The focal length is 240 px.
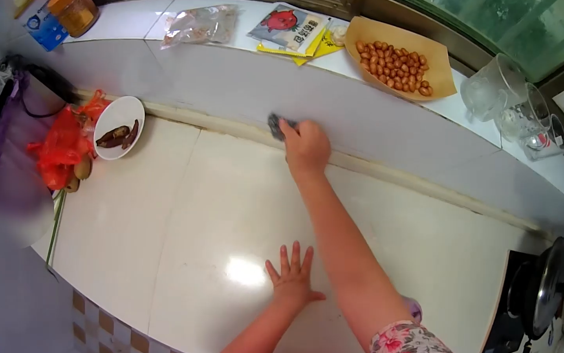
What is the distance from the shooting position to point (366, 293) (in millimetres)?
298

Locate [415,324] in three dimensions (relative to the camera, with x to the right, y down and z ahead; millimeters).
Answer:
(165, 187, 229)

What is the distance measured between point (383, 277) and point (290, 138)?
0.943ft

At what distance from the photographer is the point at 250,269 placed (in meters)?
0.544

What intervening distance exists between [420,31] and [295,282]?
1.798 feet

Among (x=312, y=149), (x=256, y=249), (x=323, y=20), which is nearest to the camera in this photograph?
(x=323, y=20)

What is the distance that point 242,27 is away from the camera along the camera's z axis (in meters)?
0.290

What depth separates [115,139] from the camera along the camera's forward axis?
21.80 inches

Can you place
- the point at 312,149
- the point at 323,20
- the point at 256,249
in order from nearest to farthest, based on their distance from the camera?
the point at 323,20, the point at 312,149, the point at 256,249

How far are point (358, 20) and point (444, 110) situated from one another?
0.172m

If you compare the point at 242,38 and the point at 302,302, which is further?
the point at 302,302

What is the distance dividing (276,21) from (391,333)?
422 millimetres

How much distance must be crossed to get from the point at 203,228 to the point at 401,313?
18.20 inches

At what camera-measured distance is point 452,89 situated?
255 millimetres

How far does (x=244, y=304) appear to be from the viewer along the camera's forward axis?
501mm

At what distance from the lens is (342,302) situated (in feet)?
1.021

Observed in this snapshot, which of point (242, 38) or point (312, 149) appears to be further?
point (312, 149)

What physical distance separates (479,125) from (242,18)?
39.2 cm

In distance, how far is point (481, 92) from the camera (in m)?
0.245

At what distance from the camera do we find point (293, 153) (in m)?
0.439

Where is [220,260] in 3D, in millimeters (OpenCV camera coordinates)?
(-147, 198, 538)

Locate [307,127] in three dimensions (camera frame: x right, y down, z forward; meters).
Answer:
(0.045, -0.087, 0.425)
